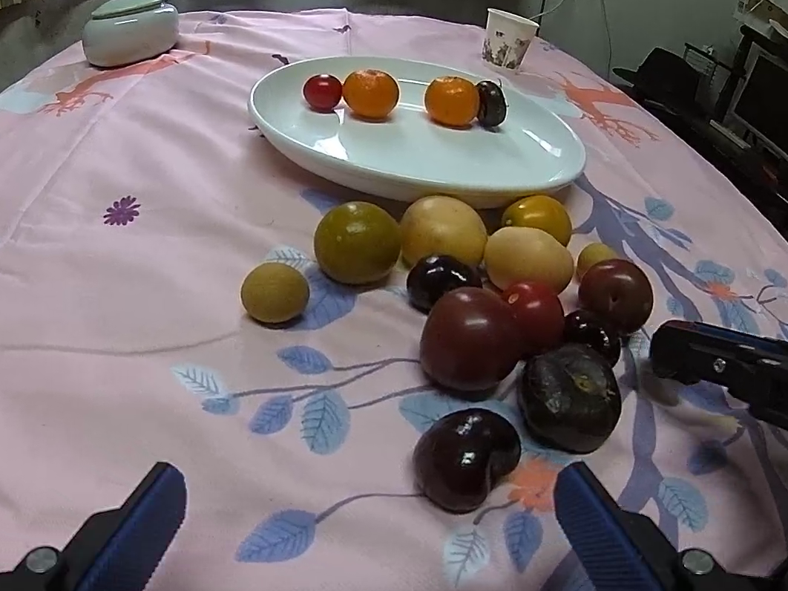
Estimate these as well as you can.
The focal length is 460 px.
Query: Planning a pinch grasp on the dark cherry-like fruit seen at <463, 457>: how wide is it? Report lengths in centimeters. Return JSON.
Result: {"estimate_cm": 4}
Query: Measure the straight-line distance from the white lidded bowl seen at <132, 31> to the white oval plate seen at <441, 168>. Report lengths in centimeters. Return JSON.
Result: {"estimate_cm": 45}
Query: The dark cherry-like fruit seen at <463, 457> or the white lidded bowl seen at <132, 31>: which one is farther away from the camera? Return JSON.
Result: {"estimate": "white lidded bowl"}
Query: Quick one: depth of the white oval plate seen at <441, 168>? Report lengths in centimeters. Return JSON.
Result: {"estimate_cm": 30}
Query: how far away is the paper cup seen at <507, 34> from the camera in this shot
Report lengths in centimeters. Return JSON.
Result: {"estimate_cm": 48}
